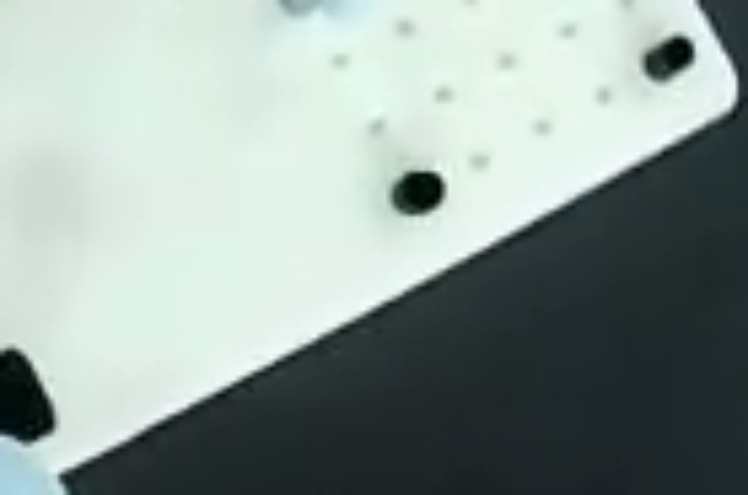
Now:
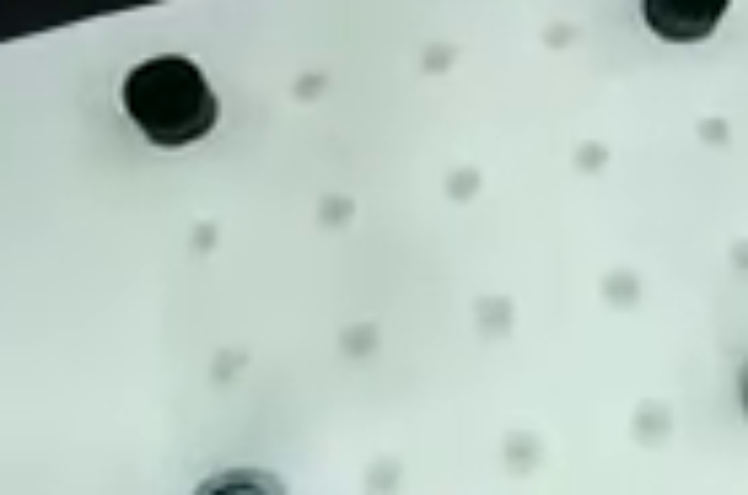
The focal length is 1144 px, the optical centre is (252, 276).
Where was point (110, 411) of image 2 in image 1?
out of view
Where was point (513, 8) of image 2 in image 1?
out of view
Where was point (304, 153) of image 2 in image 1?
out of view
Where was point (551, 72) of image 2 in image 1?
out of view
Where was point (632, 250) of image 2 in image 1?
out of view
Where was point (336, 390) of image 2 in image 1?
out of view
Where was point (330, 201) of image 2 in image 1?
out of view
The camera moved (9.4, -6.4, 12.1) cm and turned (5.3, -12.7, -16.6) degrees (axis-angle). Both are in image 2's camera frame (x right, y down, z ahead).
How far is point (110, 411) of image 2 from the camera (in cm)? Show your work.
Same point in image 1: out of view, so can't triangulate
Estimated depth ≈ 16.8 cm
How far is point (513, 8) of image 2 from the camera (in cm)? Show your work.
Same point in image 1: out of view, so can't triangulate
Estimated depth ≈ 16.9 cm
